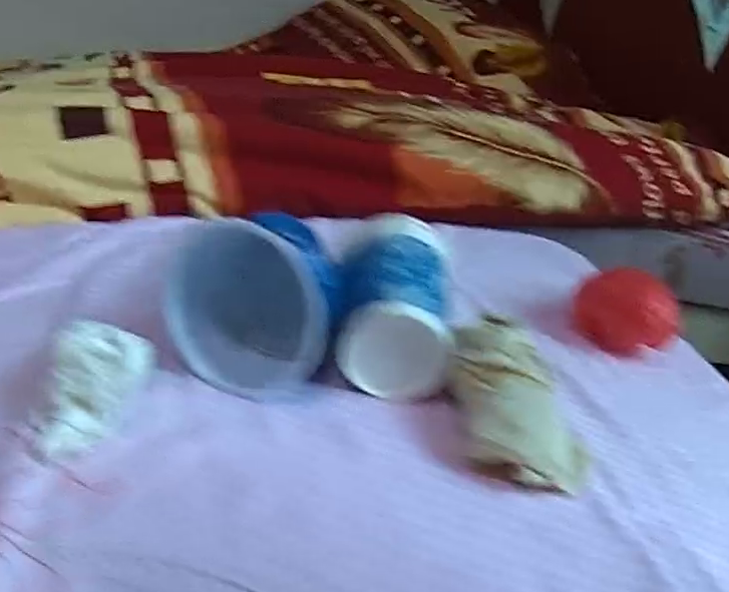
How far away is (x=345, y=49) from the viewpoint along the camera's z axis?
152.3 cm

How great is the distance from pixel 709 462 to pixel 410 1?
150.8 centimetres

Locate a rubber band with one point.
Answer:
[517, 418]

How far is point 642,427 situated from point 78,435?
29.6 centimetres

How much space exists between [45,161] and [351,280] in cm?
34.2

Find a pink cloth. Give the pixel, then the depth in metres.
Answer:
[232, 528], 0.209 metres

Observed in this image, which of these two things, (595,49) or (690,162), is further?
(595,49)

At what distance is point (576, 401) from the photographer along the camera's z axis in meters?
0.337

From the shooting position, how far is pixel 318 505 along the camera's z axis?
0.229 m

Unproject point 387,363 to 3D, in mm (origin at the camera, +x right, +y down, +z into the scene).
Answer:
(11, 32, 297)

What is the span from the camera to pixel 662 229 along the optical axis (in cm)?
75.3

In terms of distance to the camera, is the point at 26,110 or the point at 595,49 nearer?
the point at 26,110

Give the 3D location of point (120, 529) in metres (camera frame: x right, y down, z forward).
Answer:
(-0.087, 0.083, 0.197)

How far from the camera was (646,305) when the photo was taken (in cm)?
38.3

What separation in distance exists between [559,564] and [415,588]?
0.210ft

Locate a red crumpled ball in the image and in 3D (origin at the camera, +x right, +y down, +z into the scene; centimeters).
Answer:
[628,313], at (17.7, 0.2, 38.7)

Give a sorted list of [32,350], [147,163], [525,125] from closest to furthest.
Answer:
1. [32,350]
2. [147,163]
3. [525,125]

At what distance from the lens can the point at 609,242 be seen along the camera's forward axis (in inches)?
28.81

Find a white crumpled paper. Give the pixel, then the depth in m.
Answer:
[96,388], 0.232 m

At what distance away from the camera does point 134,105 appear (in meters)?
0.549

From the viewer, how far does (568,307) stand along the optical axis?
1.528 feet
